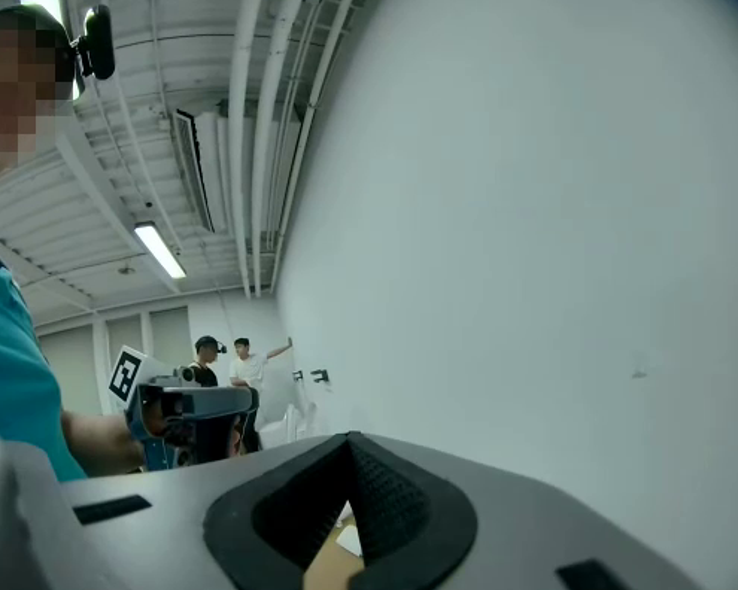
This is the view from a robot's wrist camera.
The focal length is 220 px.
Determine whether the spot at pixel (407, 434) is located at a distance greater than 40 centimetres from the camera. Yes
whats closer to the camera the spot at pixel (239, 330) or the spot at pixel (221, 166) The spot at pixel (221, 166)
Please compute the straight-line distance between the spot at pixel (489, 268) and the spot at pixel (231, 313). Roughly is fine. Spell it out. Three hundred ninety-nine centimetres
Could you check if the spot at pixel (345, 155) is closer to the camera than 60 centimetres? No
